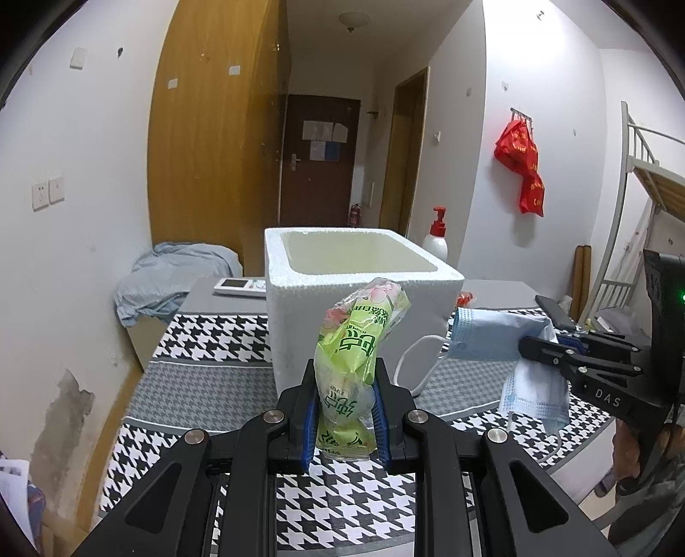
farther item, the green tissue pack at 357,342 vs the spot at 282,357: the spot at 282,357
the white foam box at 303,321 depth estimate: 20cm
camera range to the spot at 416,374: 28cm
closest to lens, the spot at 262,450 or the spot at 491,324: the spot at 262,450
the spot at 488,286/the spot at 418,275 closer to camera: the spot at 418,275
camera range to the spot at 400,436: 7cm
